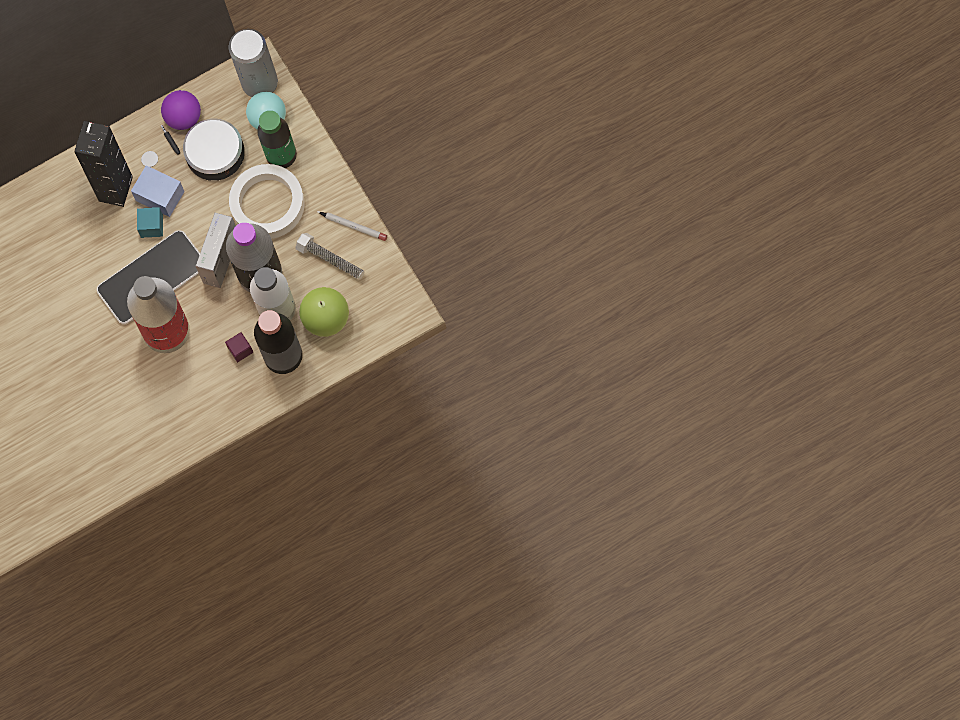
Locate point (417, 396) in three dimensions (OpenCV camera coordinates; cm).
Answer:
(-10.0, 5.9, 544.5)

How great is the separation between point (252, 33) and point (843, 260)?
1183 millimetres

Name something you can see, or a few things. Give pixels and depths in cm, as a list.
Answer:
- bottle (276, 139): 474.8 cm
- block (157, 190): 480.1 cm

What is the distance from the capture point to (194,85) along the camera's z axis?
489.1 centimetres

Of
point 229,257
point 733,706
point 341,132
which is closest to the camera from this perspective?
point 229,257

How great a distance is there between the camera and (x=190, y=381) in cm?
474.5

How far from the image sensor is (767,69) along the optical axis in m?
5.582

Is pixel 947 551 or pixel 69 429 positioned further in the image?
pixel 947 551

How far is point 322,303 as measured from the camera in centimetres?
470.0

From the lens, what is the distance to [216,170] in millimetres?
4809

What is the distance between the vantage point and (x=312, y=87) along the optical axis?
18.484ft

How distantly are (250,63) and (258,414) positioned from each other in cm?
49.3

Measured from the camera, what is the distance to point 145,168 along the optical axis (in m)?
4.814

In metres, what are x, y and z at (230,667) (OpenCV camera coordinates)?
(-0.391, 0.482, 5.324)

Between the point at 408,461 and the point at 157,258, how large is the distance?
2.506 ft

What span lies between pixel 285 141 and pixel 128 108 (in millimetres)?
812

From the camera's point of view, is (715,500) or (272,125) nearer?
(272,125)

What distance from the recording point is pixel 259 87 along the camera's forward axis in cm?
483.6
